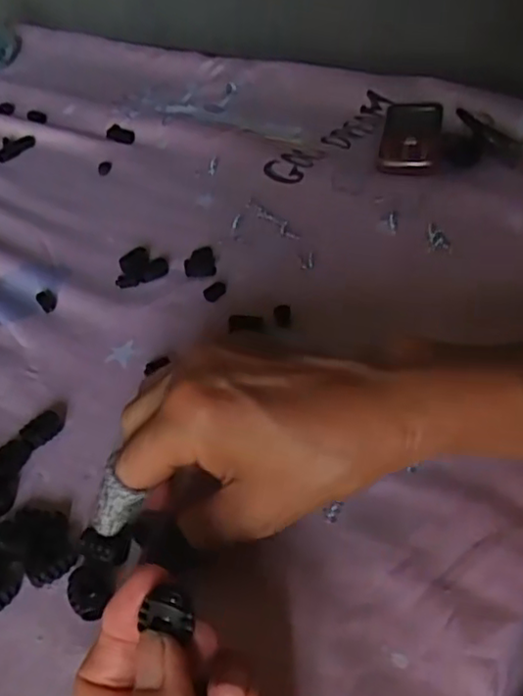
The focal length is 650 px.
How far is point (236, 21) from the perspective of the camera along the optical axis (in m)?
1.079

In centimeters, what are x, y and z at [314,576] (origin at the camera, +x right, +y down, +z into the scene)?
(2.3, 9.9, 28.4)

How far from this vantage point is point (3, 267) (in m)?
0.472

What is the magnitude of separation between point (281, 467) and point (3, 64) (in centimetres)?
78.4

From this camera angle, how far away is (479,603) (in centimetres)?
27.0

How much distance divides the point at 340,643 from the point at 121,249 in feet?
1.086

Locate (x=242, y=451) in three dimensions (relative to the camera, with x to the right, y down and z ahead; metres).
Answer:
(-0.007, 0.040, 0.249)

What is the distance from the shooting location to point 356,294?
1.452ft

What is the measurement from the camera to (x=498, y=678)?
0.811 ft

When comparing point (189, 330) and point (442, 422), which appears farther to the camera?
point (189, 330)

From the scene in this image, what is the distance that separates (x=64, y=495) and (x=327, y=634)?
0.470ft

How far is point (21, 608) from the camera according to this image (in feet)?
0.904

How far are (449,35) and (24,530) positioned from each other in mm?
961

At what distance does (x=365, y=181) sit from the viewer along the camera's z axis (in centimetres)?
55.0

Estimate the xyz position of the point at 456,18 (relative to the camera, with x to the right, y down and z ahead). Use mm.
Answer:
(272, -461, 931)

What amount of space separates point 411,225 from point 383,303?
0.091 metres

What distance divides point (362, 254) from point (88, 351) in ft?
0.672

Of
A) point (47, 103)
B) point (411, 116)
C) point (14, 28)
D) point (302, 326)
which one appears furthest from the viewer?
point (14, 28)

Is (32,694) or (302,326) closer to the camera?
(32,694)

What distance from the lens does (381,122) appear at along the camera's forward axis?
644mm

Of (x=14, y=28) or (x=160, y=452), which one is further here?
(x=14, y=28)

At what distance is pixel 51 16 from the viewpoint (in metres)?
1.332

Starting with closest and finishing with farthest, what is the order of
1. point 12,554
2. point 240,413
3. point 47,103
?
point 240,413 < point 12,554 < point 47,103
